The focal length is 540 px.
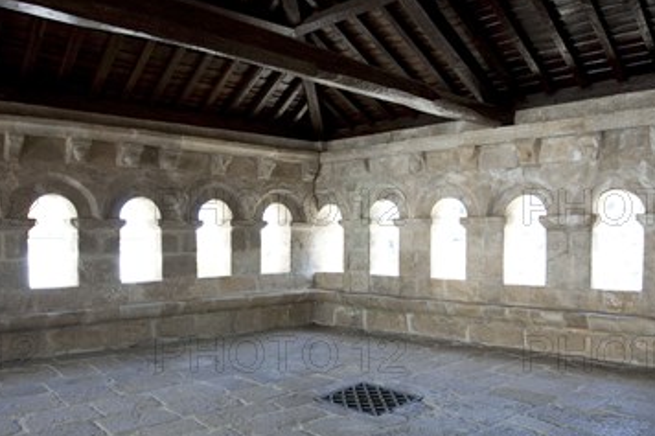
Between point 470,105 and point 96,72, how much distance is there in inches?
178

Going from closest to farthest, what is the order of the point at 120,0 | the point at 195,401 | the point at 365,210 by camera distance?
the point at 120,0, the point at 195,401, the point at 365,210

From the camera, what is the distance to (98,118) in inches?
274

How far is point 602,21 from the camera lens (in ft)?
18.3

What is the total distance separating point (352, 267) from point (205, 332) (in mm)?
2594

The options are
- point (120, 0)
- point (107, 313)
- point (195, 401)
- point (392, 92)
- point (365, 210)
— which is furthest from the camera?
point (365, 210)

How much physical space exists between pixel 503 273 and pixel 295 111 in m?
4.18

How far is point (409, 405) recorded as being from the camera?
4.67 meters

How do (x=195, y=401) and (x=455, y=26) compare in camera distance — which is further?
(x=455, y=26)

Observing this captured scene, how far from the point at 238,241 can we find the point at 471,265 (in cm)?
360

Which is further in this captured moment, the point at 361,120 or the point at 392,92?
the point at 361,120

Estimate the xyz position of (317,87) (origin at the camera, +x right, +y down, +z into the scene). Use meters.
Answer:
(-0.15, -1.94, 8.28)

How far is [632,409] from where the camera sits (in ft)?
14.8

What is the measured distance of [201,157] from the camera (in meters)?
8.11

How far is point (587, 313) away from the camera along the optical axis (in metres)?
6.35

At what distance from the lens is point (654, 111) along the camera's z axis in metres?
5.99

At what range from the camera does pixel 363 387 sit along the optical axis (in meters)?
5.25

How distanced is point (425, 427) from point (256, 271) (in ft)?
16.7

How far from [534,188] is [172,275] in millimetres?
5133

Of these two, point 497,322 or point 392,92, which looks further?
point 497,322

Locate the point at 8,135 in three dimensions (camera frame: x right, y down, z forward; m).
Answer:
(-3.70, -0.94, 6.40)

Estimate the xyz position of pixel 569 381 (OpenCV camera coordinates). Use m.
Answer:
(2.48, 1.68, 5.38)

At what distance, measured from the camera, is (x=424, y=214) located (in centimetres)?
804
